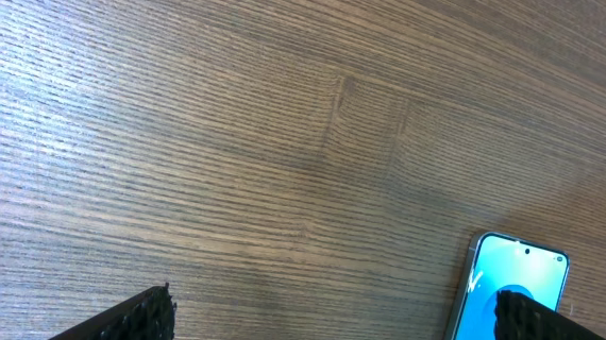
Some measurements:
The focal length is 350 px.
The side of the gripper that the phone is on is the right.
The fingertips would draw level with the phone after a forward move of 88 mm.
